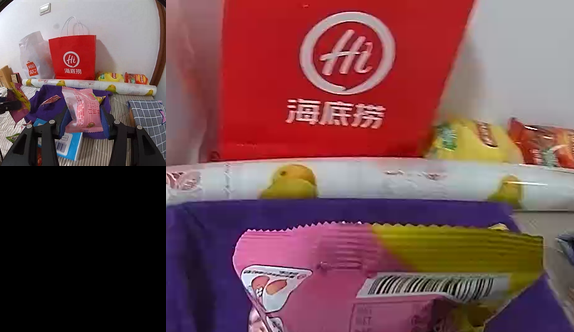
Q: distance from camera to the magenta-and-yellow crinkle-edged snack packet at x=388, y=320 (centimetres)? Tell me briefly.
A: Its depth is about 9.1 centimetres.
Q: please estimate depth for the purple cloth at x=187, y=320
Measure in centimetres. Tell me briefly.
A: Somewhere near 22.7 centimetres.
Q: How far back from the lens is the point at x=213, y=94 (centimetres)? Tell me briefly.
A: The depth is 38.6 centimetres.
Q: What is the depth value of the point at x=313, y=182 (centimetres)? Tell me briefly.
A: Somewhere near 34.5 centimetres.
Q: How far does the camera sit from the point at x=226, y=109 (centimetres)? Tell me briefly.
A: 34.9 centimetres, roughly.
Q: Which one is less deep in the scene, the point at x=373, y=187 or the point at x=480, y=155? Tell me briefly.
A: I'd say the point at x=373, y=187.
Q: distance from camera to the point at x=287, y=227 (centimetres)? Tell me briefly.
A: That's 33.9 centimetres.
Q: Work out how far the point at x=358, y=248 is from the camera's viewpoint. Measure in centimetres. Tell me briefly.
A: 9.9 centimetres or so.
